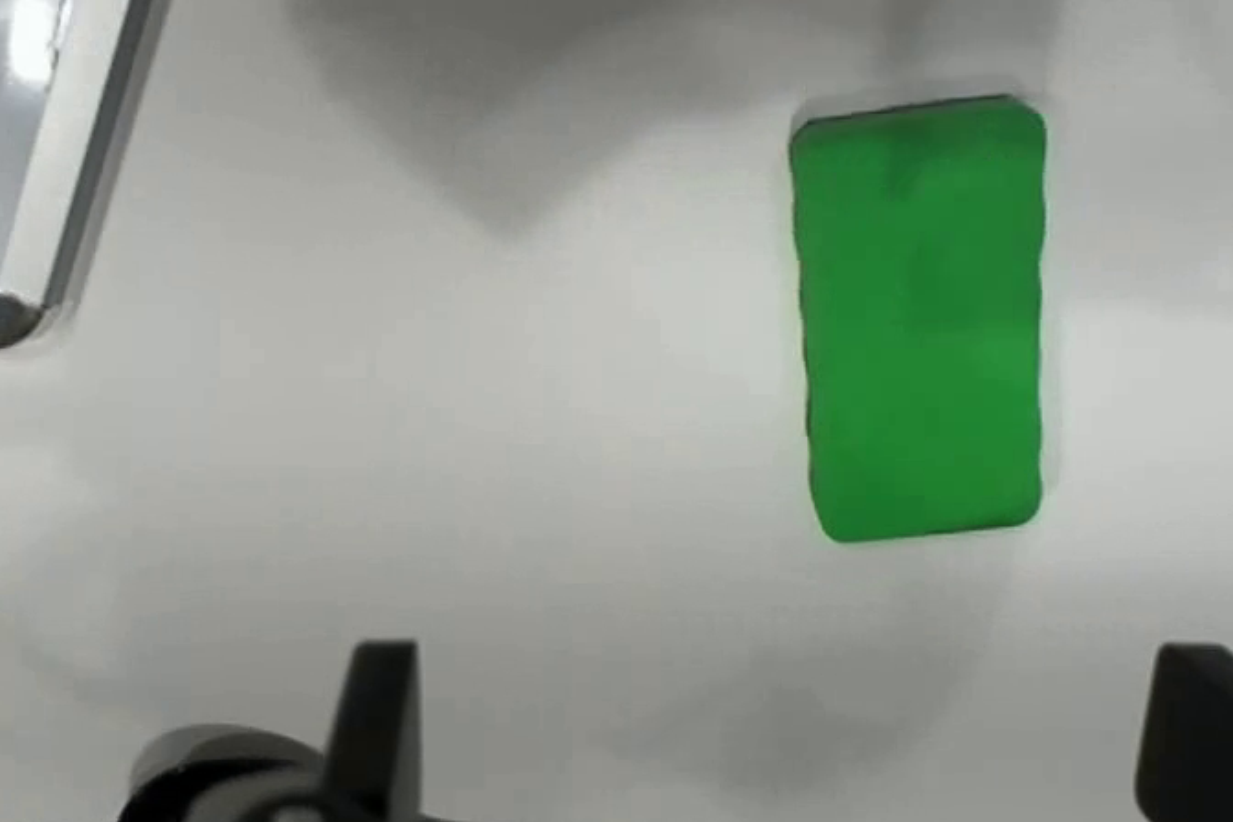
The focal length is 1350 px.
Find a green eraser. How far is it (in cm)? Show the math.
Position in the image: (918, 178)
Opposite edges: (916, 109), (939, 532)
Size in the image = sqrt((939 - 916)**2 + (532 - 109)**2) = 424 px
Physical size ~ 10.3 cm
Depth = focal length * physical size / size in the image = 1350 * 10.3 / 424 = 32.8 cm
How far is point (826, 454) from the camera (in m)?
0.339
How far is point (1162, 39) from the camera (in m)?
0.306
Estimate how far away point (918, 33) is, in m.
0.310
